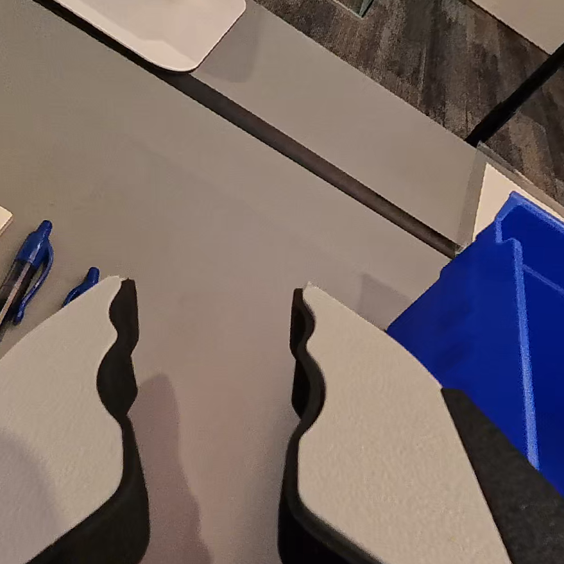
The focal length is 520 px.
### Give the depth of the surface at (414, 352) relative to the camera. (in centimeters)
About 26.7 cm.

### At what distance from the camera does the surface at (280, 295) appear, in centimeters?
About 29.5 cm from the camera.

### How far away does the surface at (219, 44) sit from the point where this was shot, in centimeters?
I'd say 41.3 cm.

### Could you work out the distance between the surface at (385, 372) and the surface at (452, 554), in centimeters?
Estimated: 3.6 cm.

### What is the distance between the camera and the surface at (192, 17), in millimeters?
About 408 mm.

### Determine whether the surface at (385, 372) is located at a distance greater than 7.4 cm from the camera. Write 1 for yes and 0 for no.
1

